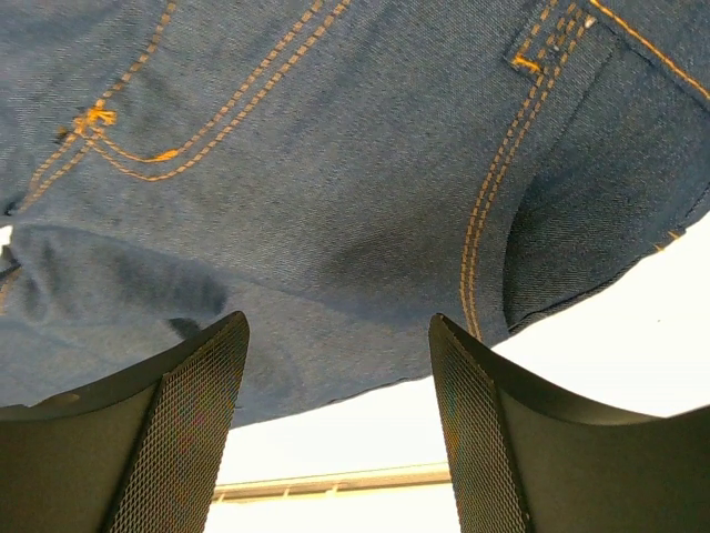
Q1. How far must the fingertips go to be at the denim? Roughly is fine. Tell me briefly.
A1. Straight-line range from the fingertips to the denim: 7 cm.

